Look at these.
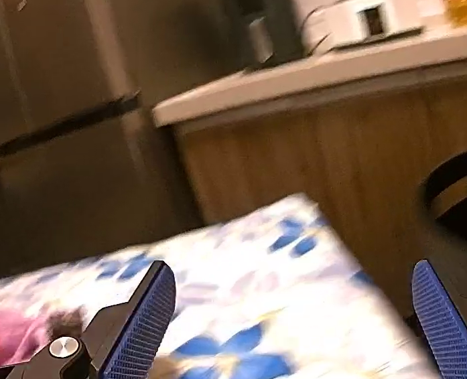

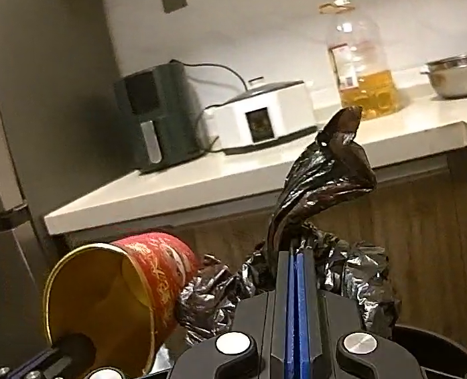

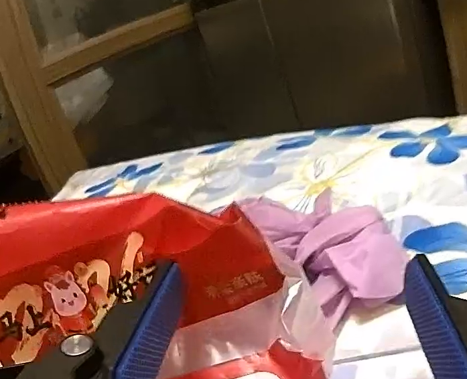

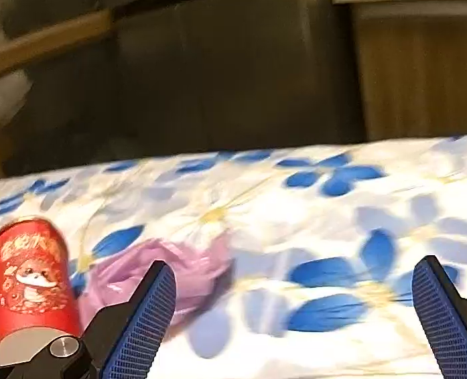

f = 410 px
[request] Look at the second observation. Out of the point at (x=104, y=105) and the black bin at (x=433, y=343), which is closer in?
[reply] The black bin at (x=433, y=343).
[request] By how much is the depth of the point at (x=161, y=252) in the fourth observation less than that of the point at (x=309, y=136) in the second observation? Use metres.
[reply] 0.786 m.
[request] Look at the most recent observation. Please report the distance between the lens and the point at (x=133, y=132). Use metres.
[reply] ~1.375 m.
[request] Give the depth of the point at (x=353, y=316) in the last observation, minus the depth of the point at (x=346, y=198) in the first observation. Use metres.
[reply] -0.709 m.
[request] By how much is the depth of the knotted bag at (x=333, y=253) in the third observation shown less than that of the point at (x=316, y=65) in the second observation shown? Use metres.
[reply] 1.036 m.
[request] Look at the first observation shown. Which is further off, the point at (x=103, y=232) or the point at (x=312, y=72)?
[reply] The point at (x=103, y=232).
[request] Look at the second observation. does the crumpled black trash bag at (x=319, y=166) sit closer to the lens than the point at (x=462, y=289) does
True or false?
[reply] True.
